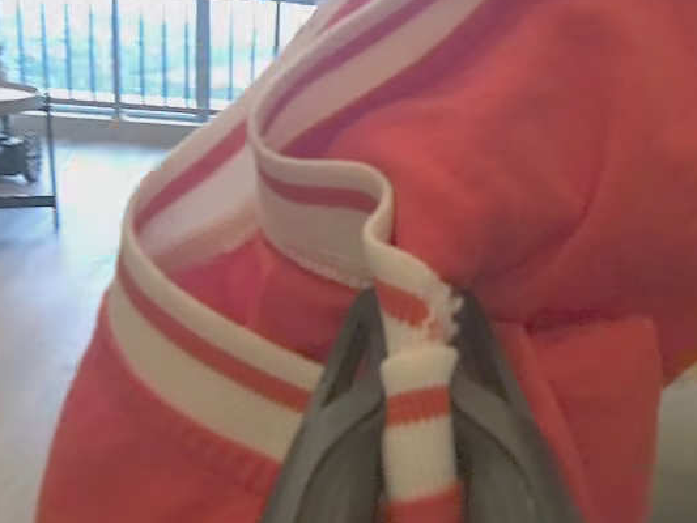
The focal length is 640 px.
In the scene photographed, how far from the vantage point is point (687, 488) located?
2.155 feet

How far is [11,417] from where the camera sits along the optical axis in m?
1.254

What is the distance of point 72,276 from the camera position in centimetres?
189.9

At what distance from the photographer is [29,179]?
2.751 metres

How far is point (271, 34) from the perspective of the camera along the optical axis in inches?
148.59

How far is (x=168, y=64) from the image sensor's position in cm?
383.7

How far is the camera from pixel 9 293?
1.771 meters

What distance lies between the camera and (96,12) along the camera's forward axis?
12.229ft
